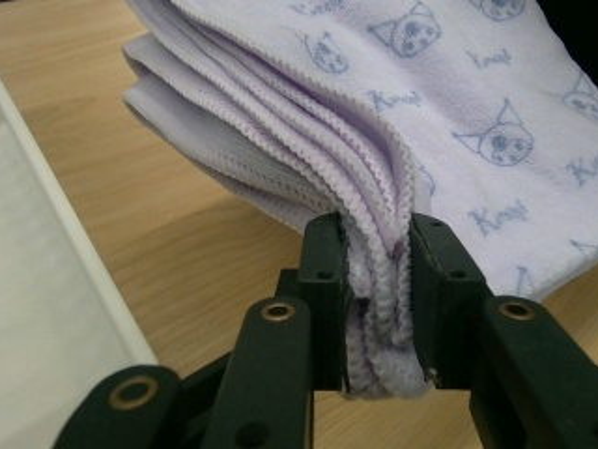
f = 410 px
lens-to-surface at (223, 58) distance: 12.7 cm.
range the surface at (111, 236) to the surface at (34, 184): 6.7 cm.
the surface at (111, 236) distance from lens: 25.1 cm.
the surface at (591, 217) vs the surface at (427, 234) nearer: The surface at (427, 234).
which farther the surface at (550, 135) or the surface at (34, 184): The surface at (34, 184).
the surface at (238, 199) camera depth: 27.3 cm.
